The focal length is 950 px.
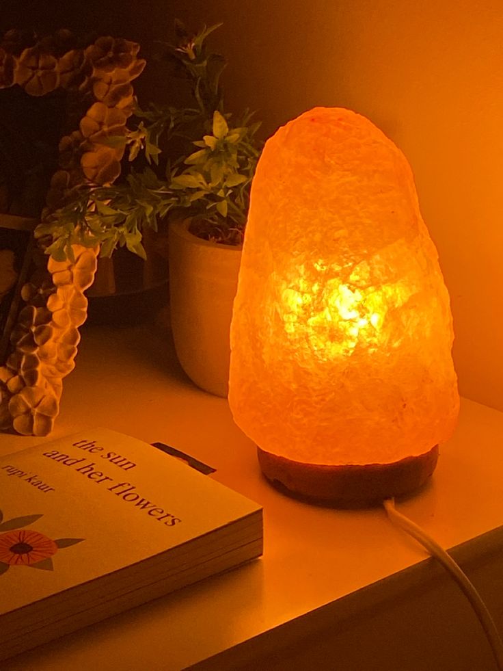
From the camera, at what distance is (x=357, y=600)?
2.13 feet

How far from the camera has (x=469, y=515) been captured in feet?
2.43

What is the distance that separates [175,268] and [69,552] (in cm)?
38

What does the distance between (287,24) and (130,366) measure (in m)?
0.40

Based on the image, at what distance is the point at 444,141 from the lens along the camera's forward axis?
87 centimetres

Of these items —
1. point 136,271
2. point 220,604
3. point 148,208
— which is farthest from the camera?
point 136,271

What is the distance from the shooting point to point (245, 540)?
67cm

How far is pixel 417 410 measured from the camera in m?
0.72

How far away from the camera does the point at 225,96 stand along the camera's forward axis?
1114 millimetres

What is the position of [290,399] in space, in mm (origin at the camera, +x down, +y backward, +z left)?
(49, -728, -30)

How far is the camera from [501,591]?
75 cm

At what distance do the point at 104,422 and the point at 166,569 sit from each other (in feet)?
0.98

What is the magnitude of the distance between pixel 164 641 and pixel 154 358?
1.62 feet

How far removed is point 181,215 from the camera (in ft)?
3.16

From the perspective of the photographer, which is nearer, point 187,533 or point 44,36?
point 187,533

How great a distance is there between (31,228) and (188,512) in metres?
0.36

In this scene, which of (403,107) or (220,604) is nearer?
(220,604)

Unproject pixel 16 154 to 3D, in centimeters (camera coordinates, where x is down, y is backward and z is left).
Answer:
(-18, -96, 24)

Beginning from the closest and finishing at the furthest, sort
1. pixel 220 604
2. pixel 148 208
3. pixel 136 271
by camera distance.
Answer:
pixel 220 604 → pixel 148 208 → pixel 136 271

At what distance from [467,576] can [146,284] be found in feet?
1.81

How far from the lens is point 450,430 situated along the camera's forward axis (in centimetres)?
76

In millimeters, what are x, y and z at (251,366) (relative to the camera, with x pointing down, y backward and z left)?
(25, -748, 0)

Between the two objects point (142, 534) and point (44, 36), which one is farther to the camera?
point (44, 36)
